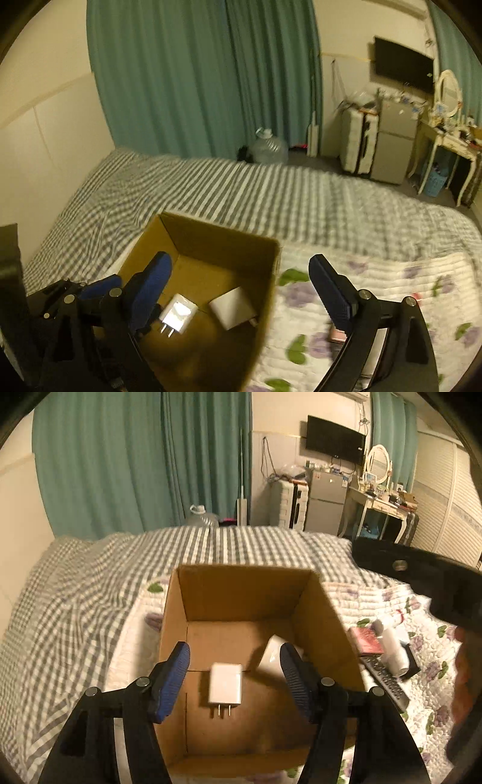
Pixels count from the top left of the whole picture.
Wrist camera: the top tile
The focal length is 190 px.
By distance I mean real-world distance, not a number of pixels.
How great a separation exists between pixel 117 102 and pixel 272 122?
1662 mm

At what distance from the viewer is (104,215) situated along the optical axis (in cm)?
37.3

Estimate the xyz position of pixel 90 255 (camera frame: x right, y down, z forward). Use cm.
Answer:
(-35.4, 12.5, 32.0)

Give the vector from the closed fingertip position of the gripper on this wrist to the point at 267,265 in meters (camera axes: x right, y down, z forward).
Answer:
(0.036, 0.053, 0.121)

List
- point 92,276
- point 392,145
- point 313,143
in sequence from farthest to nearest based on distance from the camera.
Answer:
point 313,143 → point 392,145 → point 92,276

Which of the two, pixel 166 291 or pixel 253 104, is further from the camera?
pixel 253 104

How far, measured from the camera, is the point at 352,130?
1.260m

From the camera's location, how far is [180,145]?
124.9 centimetres

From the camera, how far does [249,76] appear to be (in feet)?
5.579

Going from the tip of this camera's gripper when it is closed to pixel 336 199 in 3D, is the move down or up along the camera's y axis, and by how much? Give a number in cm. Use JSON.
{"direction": "up", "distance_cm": 4.2}

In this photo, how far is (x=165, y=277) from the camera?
9.4 centimetres

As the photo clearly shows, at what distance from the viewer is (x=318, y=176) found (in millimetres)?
414

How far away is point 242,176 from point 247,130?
1.834 m

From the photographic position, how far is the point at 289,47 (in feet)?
4.420

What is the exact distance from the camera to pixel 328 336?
195 millimetres

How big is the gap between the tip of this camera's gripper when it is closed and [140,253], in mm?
172

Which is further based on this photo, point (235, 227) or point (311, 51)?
point (311, 51)

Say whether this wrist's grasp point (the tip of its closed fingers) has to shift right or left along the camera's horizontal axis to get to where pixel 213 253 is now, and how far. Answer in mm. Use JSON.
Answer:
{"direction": "left", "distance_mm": 42}

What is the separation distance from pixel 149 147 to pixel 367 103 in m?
1.679

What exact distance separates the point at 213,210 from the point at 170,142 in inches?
38.88

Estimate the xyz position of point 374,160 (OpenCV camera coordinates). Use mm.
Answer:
(1213, -376, 1344)

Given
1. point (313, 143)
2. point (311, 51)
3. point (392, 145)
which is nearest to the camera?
point (392, 145)

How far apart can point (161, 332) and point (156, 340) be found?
18 mm

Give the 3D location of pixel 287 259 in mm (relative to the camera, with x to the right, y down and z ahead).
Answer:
(74, 91, 280)

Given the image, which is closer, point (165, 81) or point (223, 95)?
point (165, 81)

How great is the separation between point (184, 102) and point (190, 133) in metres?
0.242

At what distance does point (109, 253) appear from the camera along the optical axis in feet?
0.970
